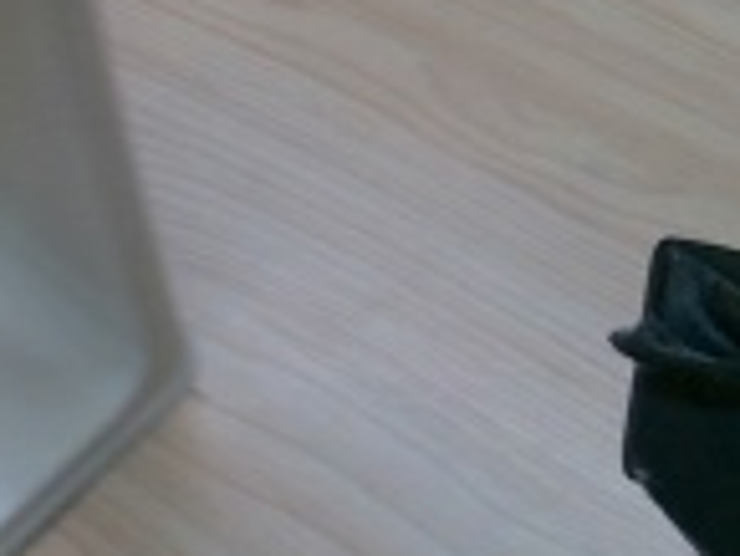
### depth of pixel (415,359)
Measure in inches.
10.6 inches

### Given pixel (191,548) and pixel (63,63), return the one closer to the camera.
pixel (63,63)

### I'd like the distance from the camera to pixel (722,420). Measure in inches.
3.6 inches

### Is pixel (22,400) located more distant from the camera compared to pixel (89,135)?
yes

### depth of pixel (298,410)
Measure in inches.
10.2 inches

